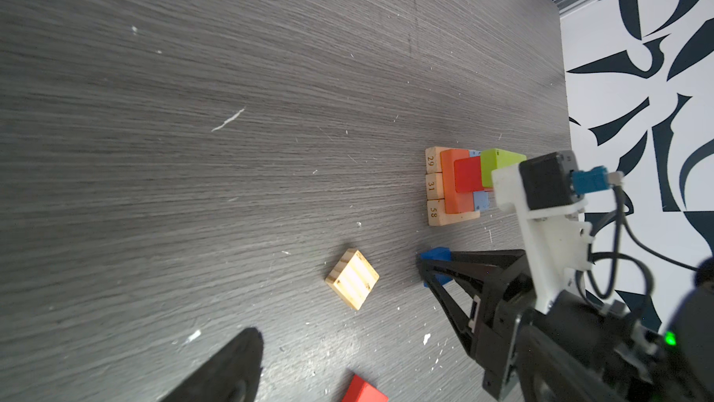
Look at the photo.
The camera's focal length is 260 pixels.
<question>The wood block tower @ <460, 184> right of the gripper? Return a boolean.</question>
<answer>true</answer>
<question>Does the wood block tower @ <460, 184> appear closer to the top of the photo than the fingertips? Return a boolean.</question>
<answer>true</answer>
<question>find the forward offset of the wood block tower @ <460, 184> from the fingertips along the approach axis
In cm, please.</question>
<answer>16.5 centimetres</answer>
